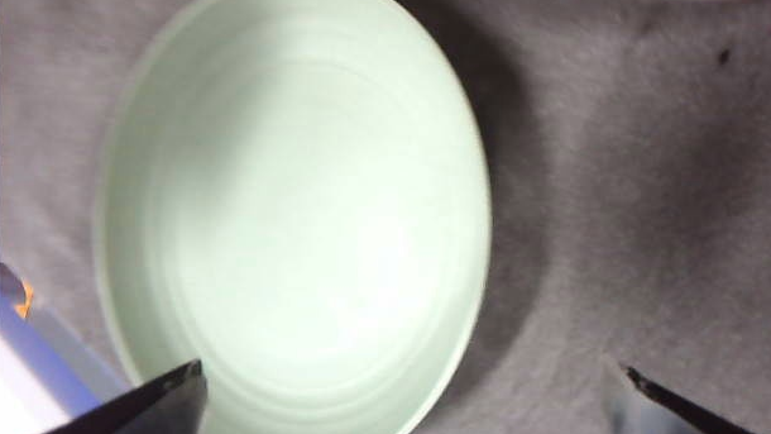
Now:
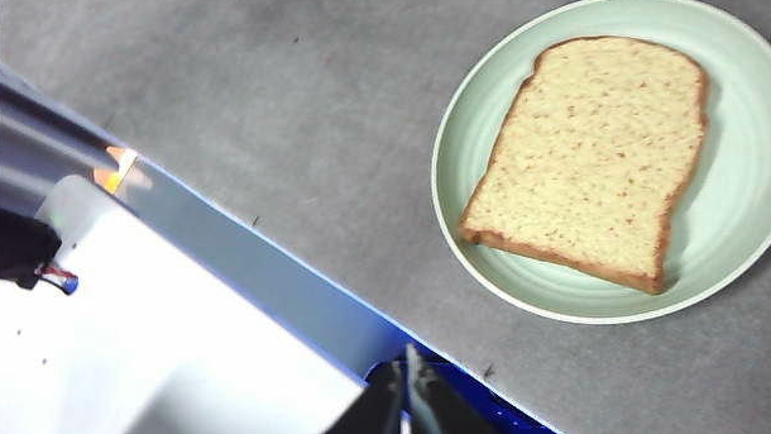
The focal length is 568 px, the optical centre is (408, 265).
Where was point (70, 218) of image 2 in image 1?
out of view
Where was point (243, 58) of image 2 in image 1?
[39, 79]
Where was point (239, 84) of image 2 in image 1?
[41, 120]
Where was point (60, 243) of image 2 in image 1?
out of view
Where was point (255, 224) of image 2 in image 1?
[87, 343]
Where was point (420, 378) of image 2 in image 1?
on the gripper
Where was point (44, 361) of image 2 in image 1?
out of view
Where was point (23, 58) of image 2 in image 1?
out of view
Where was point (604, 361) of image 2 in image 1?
out of view
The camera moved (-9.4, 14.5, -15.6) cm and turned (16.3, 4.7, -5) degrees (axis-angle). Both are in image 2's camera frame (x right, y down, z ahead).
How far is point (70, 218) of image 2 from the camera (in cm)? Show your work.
Same point in image 1: out of view, so can't triangulate
Estimated depth: about 52.6 cm
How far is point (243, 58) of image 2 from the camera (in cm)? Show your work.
Same point in image 1: (39, 79)
Lens distortion: small
Corrected for the turn = (39, 79) rotated by (-16.3, -4.7, 5) degrees = (5, 209)
Shift in x = 5 - 243 = -238 px
Pixels from centre = 5 - 408 = -403 px
Depth = (focal length * move right - pixels from centre * move ahead) / shift = (568 * (-9.4) - (-403) * (-15.6)) / (-238) = (-5339.2 - 6286.8) / (-238) = -11626 / (-238) = 48.8 cm
